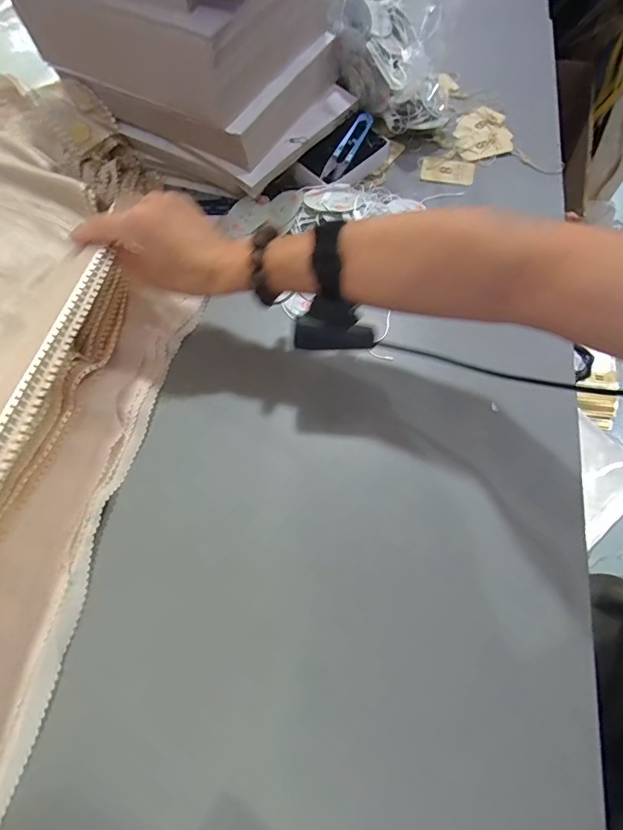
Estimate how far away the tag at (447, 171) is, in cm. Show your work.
Edge pixels: (420, 168), (474, 174)
Real span ~ 6.8 cm
Apparent span = sqrt((474 - 420)**2 + (174 - 168)**2) = 54 px
Focal length ~ 430 px
Depth = focal length * real span / apparent span = 430 * 6.8 / 54 = 54.1 cm
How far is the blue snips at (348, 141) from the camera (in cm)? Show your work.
Edge pixels: (370, 114), (324, 183)
Real span ~ 10.0 cm
Apparent span = sqrt((370 - 324)**2 + (183 - 114)**2) = 83 px
Depth = focal length * real span / apparent span = 430 * 10.0 / 83 = 51.8 cm
